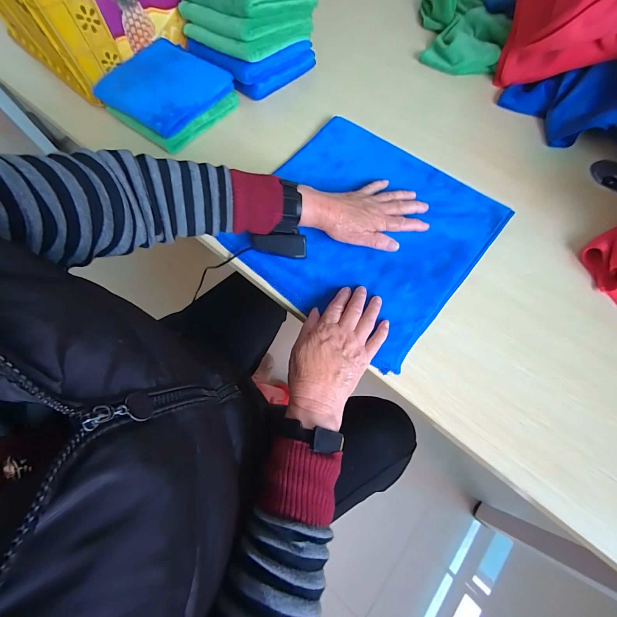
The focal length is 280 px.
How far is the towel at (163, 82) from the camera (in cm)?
48.2
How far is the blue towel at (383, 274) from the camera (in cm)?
41.6
